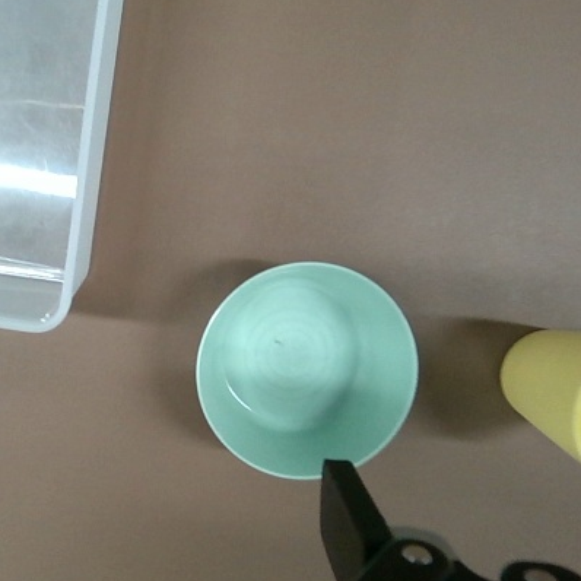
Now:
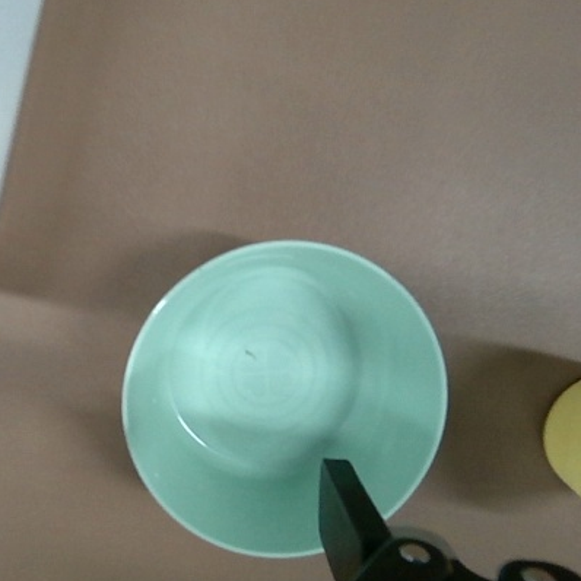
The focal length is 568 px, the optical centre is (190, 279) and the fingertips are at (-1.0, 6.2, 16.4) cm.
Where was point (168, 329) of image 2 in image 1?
[219, 331]
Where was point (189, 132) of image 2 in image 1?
[219, 190]
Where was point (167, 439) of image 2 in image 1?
[225, 407]
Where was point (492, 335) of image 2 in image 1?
[453, 310]
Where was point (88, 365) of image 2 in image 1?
[165, 362]
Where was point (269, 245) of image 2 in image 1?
[285, 266]
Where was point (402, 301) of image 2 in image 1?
[382, 299]
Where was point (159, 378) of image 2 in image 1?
[217, 367]
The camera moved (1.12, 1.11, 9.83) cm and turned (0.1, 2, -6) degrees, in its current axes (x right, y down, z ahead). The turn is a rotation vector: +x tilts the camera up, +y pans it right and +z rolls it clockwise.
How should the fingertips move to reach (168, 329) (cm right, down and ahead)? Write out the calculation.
Same point in image 1: (219, 331)
Lens distortion: small
Corrected for the turn = (219, 331) rotated by (-0.1, -2, 6) degrees = (194, 334)
Parallax in x = 194 - 168 = 26 px
Pixels from centre = 194 - 190 = 4 px
Depth = (focal length · move right - pixels from centre · move ahead) / parallax = (568 · 1.12 - 4 · 9.83) / 26 = (636.16 - 39.32) / 26 = 596.84 / 26 = 23.0 cm
Right of the camera = (x - centre x) · depth / focal length = (168 - 190) · 23.0 / 568 = -0.9 cm
Down from the camera = (y - centre y) · depth / focal length = (329 - 279) · 23.0 / 568 = 2.0 cm
Offset = (right, down, depth) - fingertips = (-0.9, 2.0, 23.0) - (-1.0, 6.2, 16.4) = (0.1, -4.2, 6.6) cm
If I closed now, would that point be between the fingertips? no
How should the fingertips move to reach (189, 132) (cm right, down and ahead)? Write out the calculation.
Same point in image 1: (219, 190)
Lens distortion: small
Corrected for the turn = (219, 190) rotated by (-0.1, -2, 6) degrees = (208, 194)
Parallax in y = 194 - 132 = 62 px
Pixels from centre = 194 - 279 = -85 px
Depth = (focal length · move down - pixels from centre · move ahead) / parallax = (568 · 1.11 - (-85) · 9.83) / 62 = (630.48 - (-835.55)) / 62 = 1466.03 / 62 = 23.6 cm
Right of the camera = (x - centre x) · depth / focal length = (189 - 190) · 23.6 / 568 = 0.0 cm
Down from the camera = (y - centre y) · depth / focal length = (132 - 279) · 23.6 / 568 = -6.1 cm
Offset = (right, down, depth) - fingertips = (0.0, -6.1, 23.6) - (-1.0, 6.2, 16.4) = (1.0, -12.3, 7.2) cm
If I closed now, would that point be between the fingertips? no
